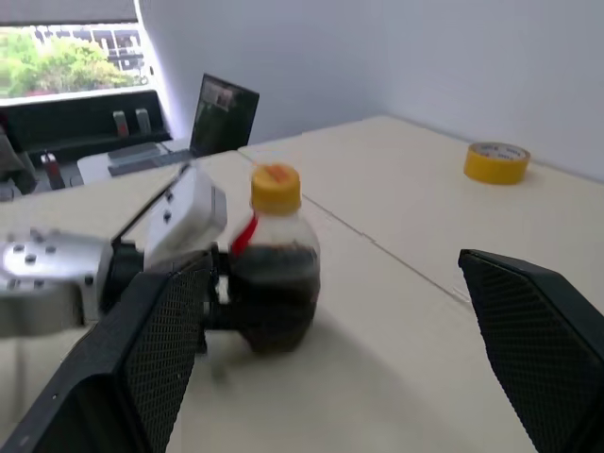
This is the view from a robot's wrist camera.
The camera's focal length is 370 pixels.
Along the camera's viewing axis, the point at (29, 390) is 27.0 centimetres out.
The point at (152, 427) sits 6.5 centimetres from the camera.
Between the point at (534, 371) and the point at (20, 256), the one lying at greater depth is the point at (20, 256).
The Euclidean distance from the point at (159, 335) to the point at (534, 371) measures 7.2 centimetres.
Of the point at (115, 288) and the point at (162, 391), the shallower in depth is the point at (162, 391).
